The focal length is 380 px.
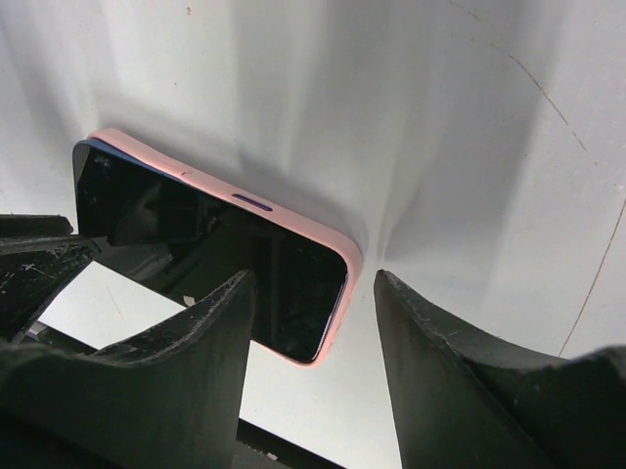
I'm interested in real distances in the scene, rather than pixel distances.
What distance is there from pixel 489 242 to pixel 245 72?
11.3 centimetres

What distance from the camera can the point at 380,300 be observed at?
5.33 inches

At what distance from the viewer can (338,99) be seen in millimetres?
139

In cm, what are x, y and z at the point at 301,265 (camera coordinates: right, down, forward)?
(-0.7, 1.2, 16.2)

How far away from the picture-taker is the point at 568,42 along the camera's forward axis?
0.10 meters

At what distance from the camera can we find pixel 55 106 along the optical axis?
215mm

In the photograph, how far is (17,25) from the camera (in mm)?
203

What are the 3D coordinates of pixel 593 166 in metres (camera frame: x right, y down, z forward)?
(0.082, -0.021, 0.112)

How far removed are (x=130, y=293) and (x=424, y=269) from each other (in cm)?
20.0

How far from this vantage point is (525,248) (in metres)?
0.13

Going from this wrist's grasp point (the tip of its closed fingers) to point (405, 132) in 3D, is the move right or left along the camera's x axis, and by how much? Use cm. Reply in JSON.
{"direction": "right", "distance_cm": 3.2}

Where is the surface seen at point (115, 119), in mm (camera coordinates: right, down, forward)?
(-105, -61, 197)

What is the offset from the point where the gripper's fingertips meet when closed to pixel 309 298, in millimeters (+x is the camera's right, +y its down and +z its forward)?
(-2, 10, 17)

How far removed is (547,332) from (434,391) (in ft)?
0.29

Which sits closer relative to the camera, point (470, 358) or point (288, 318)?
point (470, 358)

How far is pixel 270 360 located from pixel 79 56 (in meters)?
0.19

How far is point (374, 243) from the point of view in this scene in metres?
0.16

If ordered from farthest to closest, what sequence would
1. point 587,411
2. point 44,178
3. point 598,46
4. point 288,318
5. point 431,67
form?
1. point 44,178
2. point 288,318
3. point 431,67
4. point 598,46
5. point 587,411

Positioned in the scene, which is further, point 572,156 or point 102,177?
point 102,177

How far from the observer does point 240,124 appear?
0.535ft

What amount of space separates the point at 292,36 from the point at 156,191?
94 millimetres

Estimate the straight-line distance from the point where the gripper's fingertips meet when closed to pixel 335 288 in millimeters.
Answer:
14

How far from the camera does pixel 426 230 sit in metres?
0.14

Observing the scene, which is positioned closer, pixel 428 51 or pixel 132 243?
pixel 428 51

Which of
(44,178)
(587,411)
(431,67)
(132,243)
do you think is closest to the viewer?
(587,411)

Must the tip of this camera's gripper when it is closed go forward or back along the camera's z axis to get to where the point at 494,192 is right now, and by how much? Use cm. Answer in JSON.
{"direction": "back", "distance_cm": 2.2}

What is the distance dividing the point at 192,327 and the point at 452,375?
0.190ft
